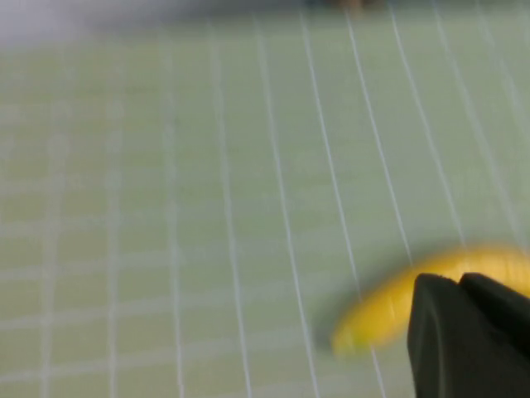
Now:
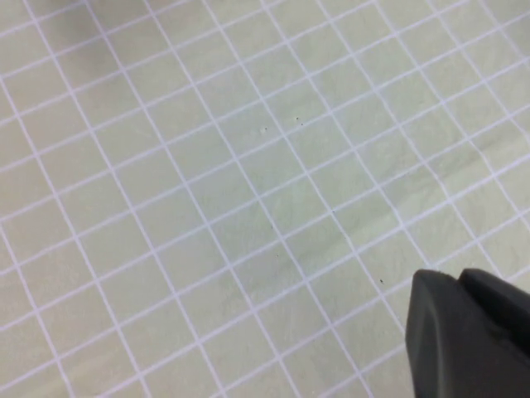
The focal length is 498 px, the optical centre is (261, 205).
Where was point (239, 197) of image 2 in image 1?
hidden
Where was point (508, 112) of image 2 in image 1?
out of view
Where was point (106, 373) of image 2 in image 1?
out of view
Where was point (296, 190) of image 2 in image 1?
hidden
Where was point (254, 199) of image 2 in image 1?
hidden
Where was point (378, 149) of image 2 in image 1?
out of view
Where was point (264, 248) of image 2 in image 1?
hidden
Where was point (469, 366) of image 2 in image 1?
on the gripper
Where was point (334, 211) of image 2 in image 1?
hidden
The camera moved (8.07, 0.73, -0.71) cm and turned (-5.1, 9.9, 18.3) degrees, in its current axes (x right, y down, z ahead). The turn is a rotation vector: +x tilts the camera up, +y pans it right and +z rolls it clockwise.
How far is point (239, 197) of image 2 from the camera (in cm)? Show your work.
Same point in image 1: hidden, so can't triangulate
Depth by eye ≈ 38.3 cm
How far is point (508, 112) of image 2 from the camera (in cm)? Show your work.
Same point in image 1: out of view, so can't triangulate
Depth by eye ≈ 40.2 cm
